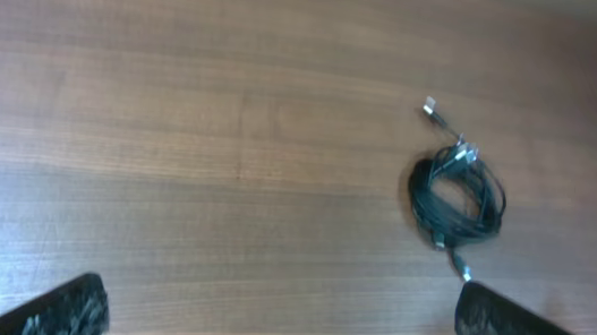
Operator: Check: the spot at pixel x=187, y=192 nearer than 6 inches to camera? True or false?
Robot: false
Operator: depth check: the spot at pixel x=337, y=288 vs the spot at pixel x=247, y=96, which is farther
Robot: the spot at pixel x=247, y=96
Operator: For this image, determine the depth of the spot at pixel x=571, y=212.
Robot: approx. 17.7 inches
